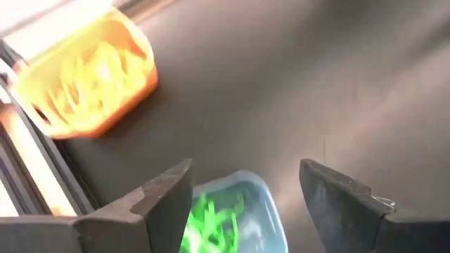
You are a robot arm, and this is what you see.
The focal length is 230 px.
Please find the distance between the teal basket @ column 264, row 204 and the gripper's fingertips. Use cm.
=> about 16.5 centimetres
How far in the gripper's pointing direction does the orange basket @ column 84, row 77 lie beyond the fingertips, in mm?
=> about 205 millimetres
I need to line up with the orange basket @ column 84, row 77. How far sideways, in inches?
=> left by 7.8 inches
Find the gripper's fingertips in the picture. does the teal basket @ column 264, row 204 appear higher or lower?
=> lower
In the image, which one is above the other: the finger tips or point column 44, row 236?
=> the finger tips
